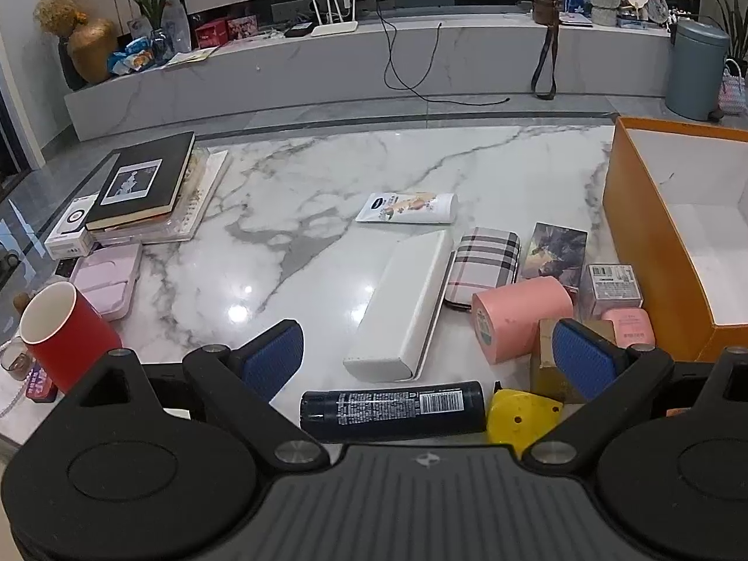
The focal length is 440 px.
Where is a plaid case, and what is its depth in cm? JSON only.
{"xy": [488, 254], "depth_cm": 42.0}
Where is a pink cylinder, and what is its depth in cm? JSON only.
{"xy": [504, 315], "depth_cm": 32.0}
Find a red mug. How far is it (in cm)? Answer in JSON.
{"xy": [63, 331], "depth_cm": 27.0}
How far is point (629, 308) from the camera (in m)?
0.326
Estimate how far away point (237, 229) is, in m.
0.510
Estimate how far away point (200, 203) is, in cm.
54.1
